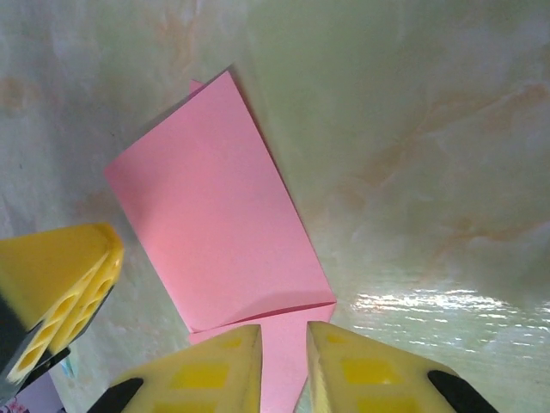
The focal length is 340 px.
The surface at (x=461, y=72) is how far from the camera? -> Approx. 8.4 centimetres
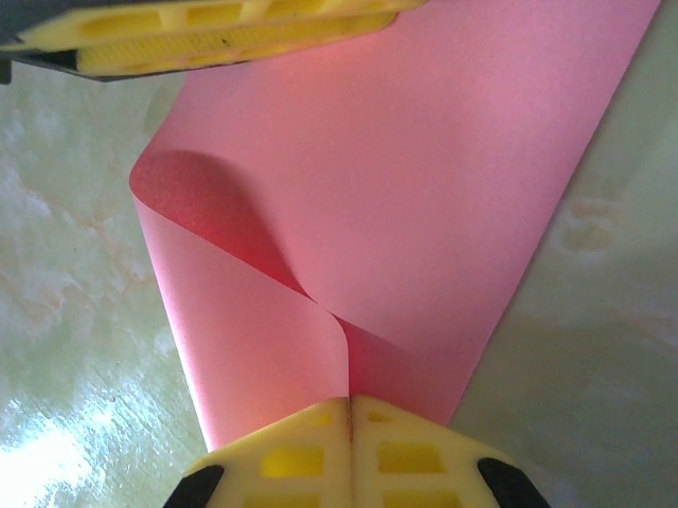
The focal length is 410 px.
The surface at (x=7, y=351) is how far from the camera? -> Approx. 17.7 centimetres
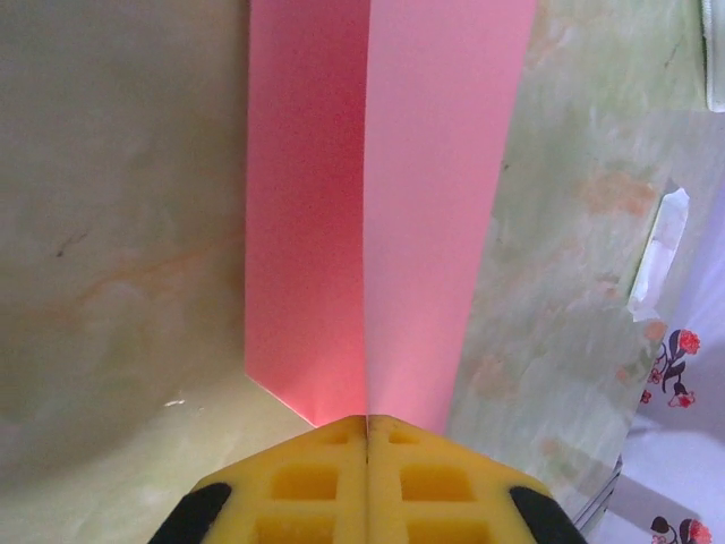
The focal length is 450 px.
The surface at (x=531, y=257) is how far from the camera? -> Approx. 19.9 centimetres
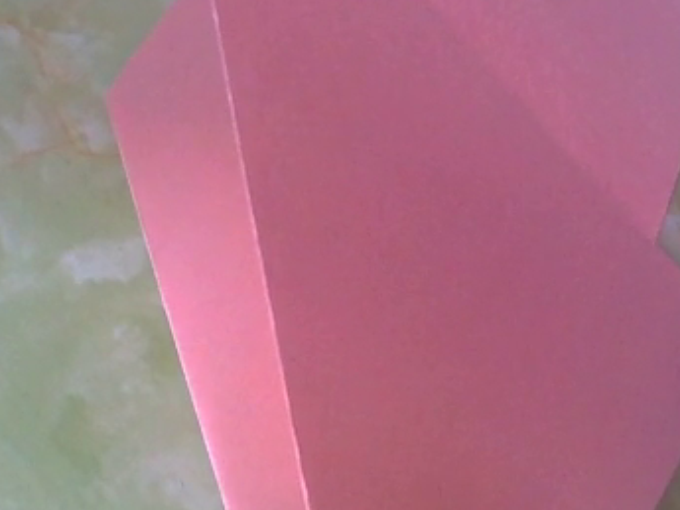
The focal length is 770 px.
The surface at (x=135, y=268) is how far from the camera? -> Approx. 12.9 centimetres
